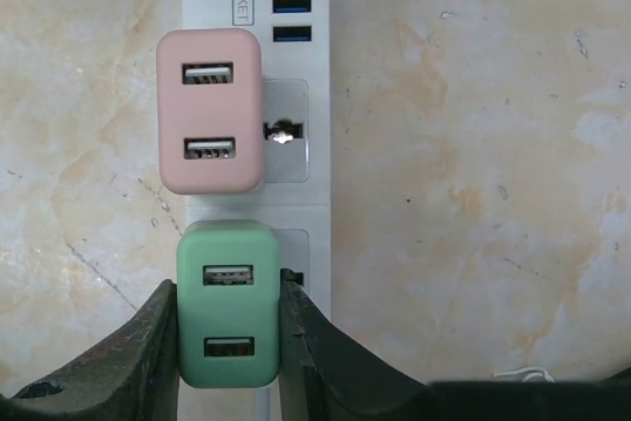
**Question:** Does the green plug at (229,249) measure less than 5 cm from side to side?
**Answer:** yep

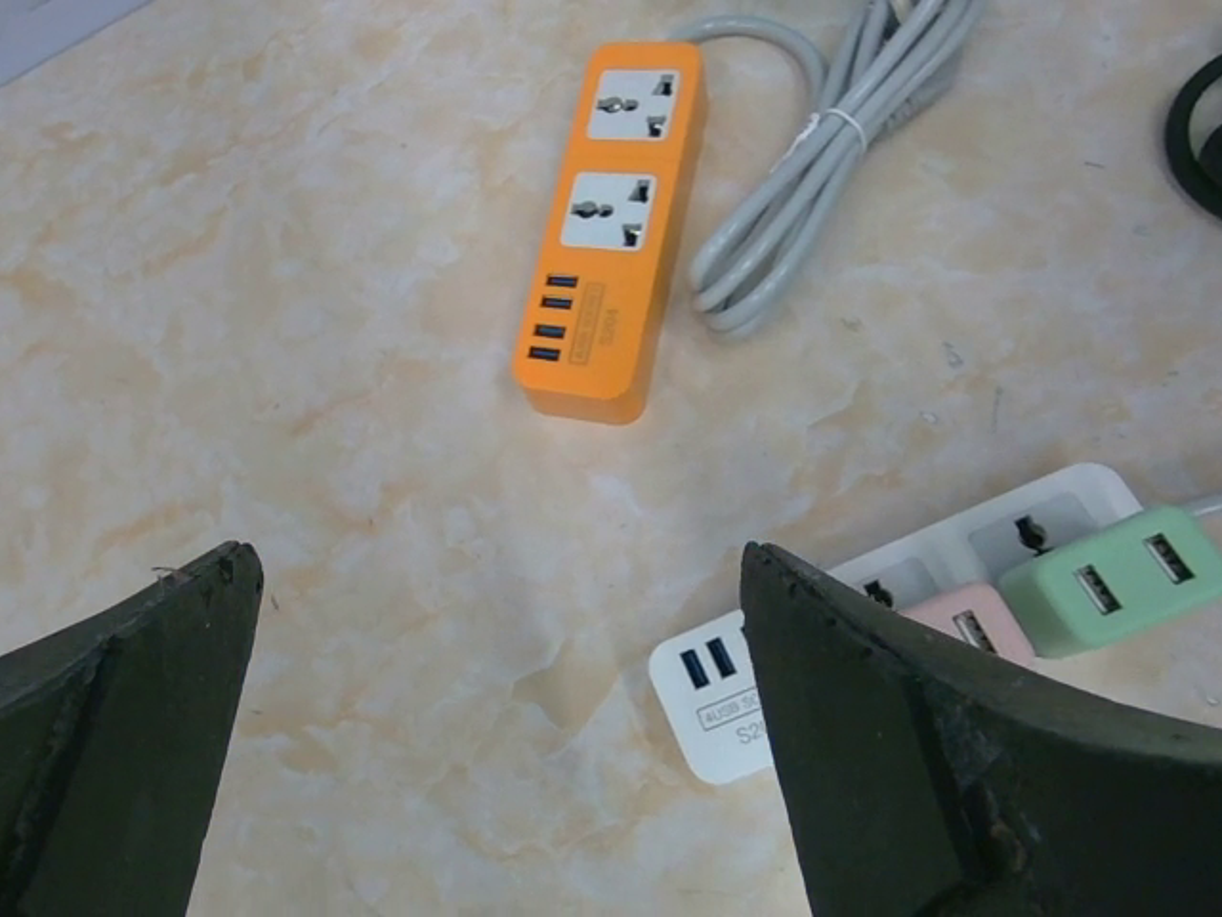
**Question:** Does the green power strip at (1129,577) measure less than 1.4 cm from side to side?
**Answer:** nope

